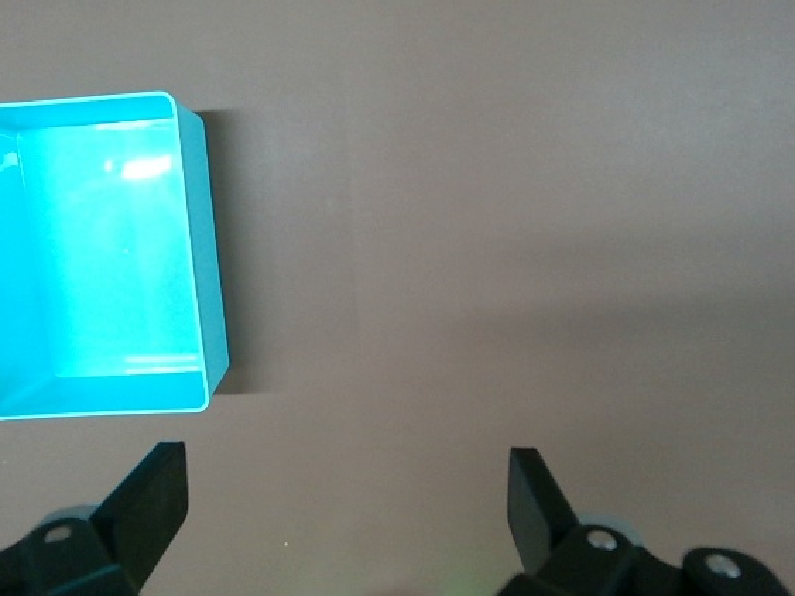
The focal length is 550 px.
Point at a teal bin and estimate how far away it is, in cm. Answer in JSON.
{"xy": [82, 201], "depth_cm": 63.6}
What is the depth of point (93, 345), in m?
0.662
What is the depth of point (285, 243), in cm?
63.4
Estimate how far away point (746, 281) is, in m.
0.625
